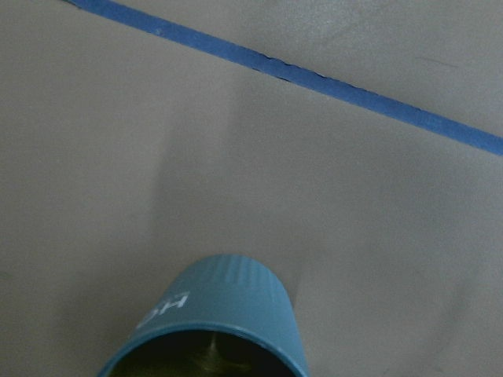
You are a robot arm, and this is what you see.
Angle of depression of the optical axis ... 86 deg
